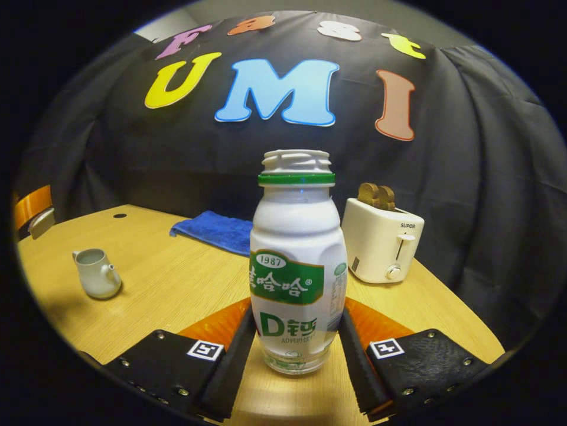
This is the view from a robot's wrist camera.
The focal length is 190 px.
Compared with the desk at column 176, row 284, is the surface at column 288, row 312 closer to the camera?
Yes.
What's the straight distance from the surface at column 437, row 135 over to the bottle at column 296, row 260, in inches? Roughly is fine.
28in.
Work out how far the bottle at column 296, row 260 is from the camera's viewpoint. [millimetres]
80mm.
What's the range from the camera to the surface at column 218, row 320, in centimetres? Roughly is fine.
10cm.
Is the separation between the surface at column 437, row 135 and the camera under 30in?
Yes.
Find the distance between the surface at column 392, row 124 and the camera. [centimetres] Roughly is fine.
45cm.
